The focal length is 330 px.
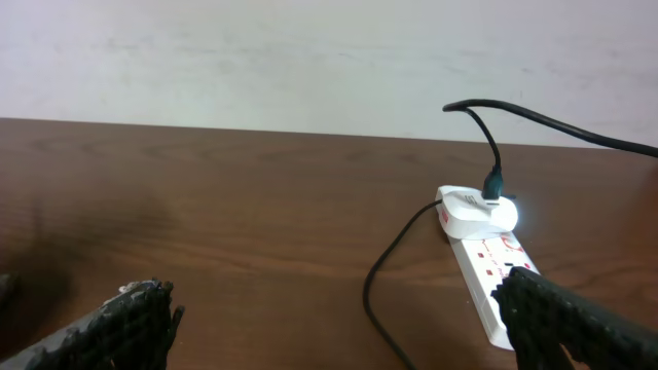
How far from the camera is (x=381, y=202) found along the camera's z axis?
42.5 cm

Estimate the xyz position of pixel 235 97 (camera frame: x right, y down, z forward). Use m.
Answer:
(-0.156, -0.150, 0.578)

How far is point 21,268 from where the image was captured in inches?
12.50

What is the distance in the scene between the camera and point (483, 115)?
1.873 feet

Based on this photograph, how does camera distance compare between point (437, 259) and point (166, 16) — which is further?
point (166, 16)

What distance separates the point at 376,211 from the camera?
0.409 metres

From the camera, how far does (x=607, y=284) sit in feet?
1.036

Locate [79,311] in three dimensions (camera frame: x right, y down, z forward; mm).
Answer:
(-208, 108, 279)

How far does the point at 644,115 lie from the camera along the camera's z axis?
1.801 feet

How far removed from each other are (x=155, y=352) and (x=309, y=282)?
0.228 m

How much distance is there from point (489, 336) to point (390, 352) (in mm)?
82

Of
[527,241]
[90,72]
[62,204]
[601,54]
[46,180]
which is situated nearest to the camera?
[527,241]

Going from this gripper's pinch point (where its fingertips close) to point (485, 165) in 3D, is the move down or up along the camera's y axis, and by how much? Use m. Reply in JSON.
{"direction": "up", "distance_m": 0.062}

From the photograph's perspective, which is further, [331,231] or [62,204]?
[62,204]

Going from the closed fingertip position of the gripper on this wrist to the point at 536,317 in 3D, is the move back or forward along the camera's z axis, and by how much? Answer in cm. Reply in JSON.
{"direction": "back", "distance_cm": 1.9}

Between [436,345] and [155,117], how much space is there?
0.585 m

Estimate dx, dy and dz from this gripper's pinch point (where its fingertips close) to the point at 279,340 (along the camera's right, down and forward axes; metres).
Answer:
(-0.036, 0.088, 0.166)

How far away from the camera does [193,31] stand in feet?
1.725

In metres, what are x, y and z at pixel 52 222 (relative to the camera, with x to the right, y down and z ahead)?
(-0.313, 0.045, 0.378)

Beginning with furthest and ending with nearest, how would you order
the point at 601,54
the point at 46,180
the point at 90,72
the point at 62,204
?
1. the point at 90,72
2. the point at 601,54
3. the point at 46,180
4. the point at 62,204

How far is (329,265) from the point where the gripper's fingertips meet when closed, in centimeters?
24.1

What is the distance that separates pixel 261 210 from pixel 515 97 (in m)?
0.456

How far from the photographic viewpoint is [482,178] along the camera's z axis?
0.483 m

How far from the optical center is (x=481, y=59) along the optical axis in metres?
0.526

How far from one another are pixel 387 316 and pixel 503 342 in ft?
0.687

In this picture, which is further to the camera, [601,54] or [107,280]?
[601,54]

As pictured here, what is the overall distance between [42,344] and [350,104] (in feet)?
1.793
